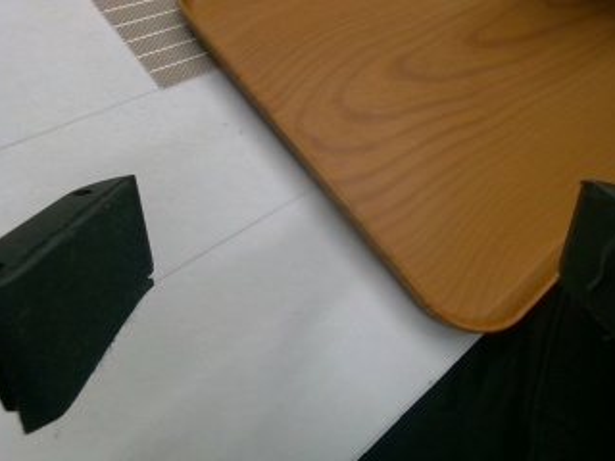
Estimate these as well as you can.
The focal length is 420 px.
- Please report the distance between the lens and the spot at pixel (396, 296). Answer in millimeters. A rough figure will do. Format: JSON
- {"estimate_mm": 194}
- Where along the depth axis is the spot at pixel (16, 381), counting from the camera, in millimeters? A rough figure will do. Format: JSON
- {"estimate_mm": 59}
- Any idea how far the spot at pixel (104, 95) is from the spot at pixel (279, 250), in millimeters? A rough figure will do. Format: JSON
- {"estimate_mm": 121}
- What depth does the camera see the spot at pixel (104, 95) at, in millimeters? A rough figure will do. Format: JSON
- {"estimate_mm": 214}
